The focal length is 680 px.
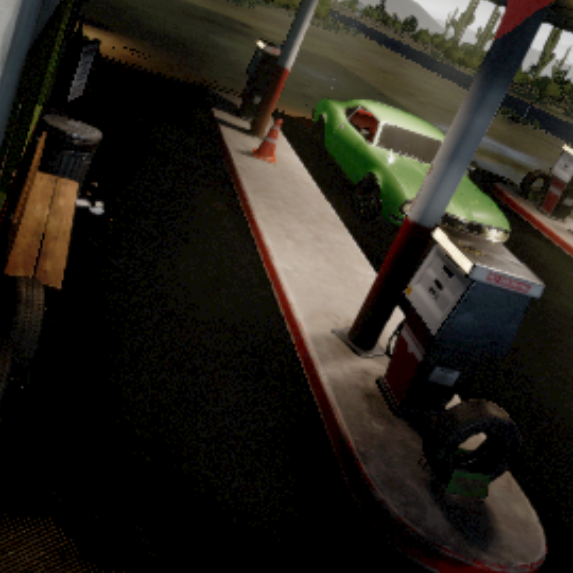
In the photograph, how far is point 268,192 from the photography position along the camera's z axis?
9841mm

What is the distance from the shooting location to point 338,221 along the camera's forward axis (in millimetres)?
9948

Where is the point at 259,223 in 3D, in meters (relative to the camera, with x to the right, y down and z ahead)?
(-0.36, -0.85, 8.68)

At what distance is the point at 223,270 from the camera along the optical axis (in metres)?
7.62

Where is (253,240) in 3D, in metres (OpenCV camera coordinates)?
(-0.44, -0.63, 8.65)

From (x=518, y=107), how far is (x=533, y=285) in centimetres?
3919

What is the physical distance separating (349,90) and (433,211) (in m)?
18.0

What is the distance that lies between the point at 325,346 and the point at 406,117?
682 centimetres

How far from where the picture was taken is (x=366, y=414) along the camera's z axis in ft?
19.9

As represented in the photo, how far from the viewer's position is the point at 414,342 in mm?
6146

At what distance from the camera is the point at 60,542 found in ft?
13.2

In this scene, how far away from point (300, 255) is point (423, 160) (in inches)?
172

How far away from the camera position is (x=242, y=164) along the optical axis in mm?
10490

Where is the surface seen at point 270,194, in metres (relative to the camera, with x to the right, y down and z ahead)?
(-0.25, -1.38, 9.80)

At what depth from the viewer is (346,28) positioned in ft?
171

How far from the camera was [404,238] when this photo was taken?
6467 millimetres
